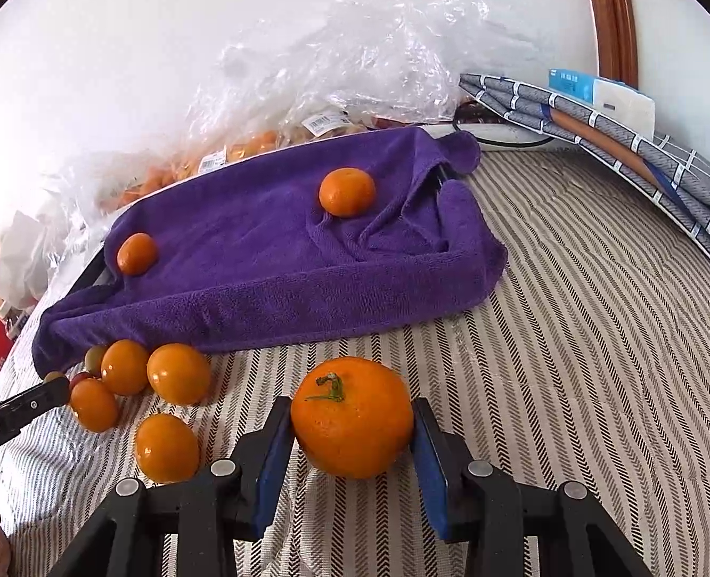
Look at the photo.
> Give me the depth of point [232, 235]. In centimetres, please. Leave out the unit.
25.7
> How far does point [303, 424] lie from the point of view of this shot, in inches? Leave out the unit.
3.8
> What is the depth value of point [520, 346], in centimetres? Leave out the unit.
13.5
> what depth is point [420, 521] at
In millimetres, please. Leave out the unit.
90
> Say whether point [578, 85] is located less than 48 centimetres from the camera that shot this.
Yes
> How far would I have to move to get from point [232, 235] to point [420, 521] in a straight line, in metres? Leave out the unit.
0.243
